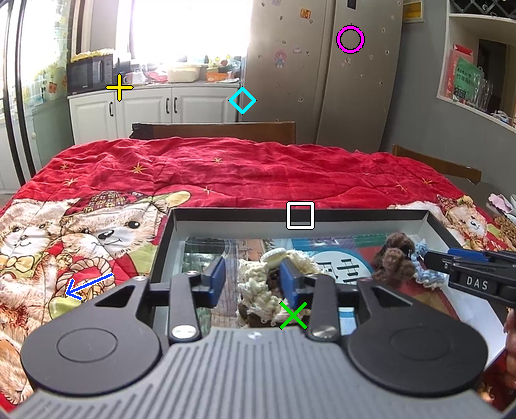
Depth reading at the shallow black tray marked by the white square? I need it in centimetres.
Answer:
About 24.1 cm
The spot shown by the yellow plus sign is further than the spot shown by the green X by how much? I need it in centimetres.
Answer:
About 122.3 cm
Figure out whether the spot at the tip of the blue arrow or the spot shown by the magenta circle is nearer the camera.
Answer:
The spot at the tip of the blue arrow
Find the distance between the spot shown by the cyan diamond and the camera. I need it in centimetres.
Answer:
About 120.8 cm
